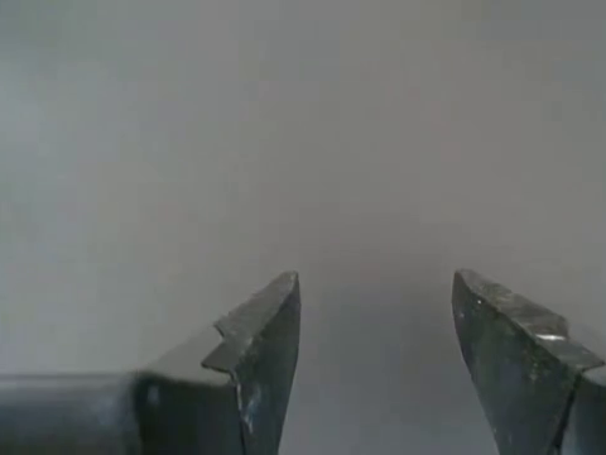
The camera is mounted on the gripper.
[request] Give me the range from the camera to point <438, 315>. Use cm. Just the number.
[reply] 14
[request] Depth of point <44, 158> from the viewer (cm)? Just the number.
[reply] 19
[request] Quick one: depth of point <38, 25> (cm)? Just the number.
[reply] 21
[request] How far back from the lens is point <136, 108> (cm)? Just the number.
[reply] 19
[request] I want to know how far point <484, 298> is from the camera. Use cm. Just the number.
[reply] 8
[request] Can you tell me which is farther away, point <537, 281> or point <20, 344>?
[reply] point <20, 344>
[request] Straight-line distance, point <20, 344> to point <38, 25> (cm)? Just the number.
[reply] 15
